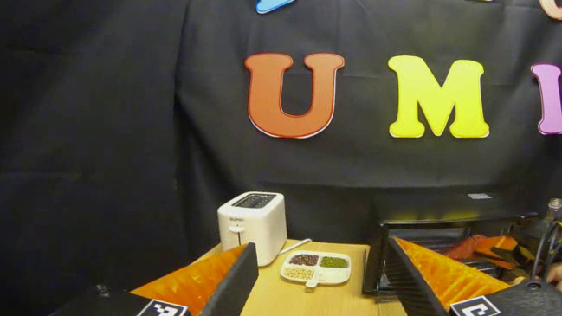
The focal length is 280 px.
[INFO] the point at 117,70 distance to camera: 64.1 centimeters
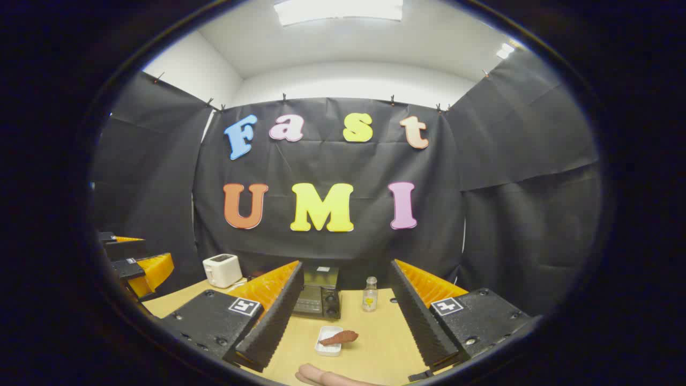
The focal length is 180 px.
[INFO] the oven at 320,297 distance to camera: 49.9 centimeters
